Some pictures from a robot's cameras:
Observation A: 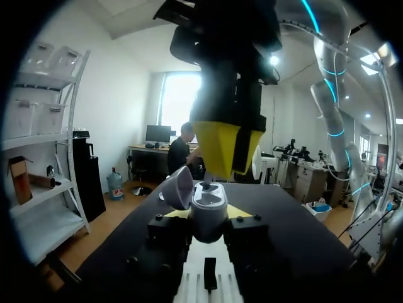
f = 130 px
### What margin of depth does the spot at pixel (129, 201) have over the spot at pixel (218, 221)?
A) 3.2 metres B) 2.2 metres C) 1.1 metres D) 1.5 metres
D

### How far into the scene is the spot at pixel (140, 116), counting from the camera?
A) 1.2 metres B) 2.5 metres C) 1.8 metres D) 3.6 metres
B

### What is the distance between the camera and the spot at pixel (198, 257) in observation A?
0.2 metres.

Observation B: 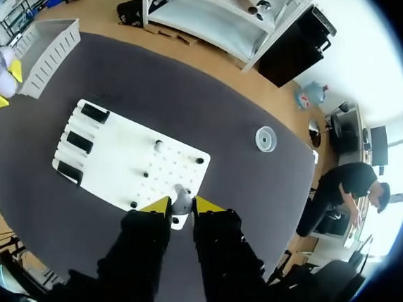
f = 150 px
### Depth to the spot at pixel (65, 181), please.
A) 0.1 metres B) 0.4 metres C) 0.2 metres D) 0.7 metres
C

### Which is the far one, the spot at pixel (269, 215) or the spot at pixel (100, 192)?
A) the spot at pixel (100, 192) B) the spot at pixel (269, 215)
B

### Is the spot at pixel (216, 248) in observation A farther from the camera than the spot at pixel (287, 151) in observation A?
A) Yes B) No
B

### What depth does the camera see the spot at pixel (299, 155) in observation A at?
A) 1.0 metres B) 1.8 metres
B

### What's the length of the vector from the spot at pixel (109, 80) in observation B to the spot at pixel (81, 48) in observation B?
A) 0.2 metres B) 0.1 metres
A

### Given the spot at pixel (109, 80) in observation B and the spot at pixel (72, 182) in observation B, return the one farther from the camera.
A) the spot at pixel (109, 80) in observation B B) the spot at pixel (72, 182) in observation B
A

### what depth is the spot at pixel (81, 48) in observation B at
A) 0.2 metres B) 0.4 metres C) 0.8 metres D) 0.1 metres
A

